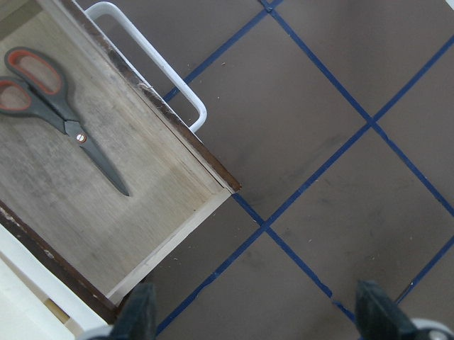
Input: Looking at the image, is the scissors situated on the gripper's left or right?
(A) left (B) right
Output: (A) left
Input: Give the along-axis distance from the fingertip plane to the scissors.
(A) 0.64 m (B) 0.20 m (C) 0.36 m (D) 1.13 m
Output: (B) 0.20 m
